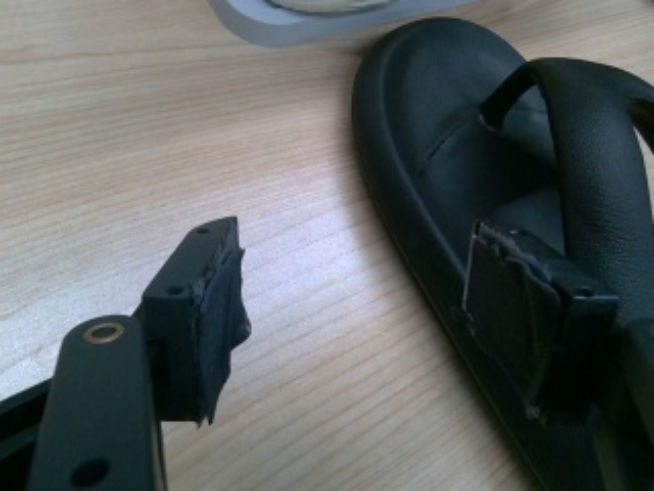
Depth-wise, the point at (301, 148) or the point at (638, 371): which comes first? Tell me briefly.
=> The point at (638, 371), it seems.
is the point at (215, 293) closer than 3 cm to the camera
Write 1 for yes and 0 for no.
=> 0
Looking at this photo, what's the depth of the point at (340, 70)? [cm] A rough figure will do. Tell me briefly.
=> Maybe 20 cm.
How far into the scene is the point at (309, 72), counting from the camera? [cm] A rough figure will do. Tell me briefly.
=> Around 20 cm.
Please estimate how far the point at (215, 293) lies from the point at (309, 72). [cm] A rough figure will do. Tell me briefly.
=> That's roughly 14 cm.
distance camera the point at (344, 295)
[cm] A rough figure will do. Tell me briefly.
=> 16 cm.
